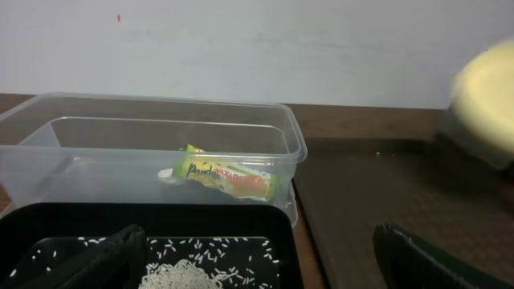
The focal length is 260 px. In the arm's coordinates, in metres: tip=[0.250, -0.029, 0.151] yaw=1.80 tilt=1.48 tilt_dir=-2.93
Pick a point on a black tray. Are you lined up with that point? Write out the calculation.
Black tray: at (43, 227)
Spot straight below the gripper: below the image
Offset right in the image ≈ -0.200 m
Offset up in the image ≈ 0.114 m
Image right, in the arm's axes = (cos(yaw), sin(yaw)) = (cos(1.80), sin(1.80)) = (-0.227, 0.974)
Image up, in the arm's axes = (-sin(yaw), cos(yaw)) = (-0.974, -0.227)
Move = offset right × image right + offset up × image up = -0.200 × (-0.227, 0.974) + 0.114 × (-0.974, -0.227) = (-0.066, -0.221) m
Goal = tip + move = (0.250, -0.029) + (-0.066, -0.221) = (0.184, -0.250) m
Distance to move = √((-0.066)² + (-0.221)²) = 0.231 m
Lined up (within 0.02 m)? 0.231 ≥ 0.02, so no
